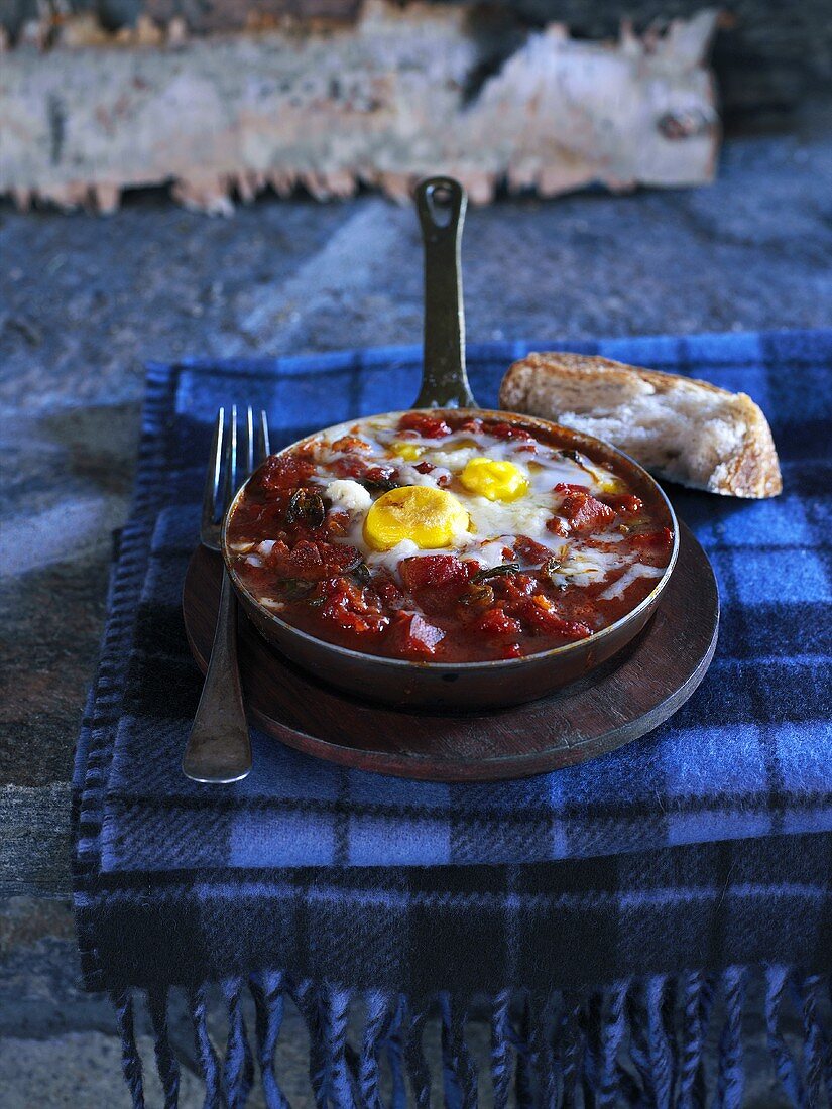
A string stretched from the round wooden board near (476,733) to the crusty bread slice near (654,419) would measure 23 centimeters.
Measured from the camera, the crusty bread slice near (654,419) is 77 centimeters away.
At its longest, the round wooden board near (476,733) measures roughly 18 centimeters.
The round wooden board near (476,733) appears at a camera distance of 60 centimeters.
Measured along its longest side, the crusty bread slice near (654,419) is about 13 centimeters.
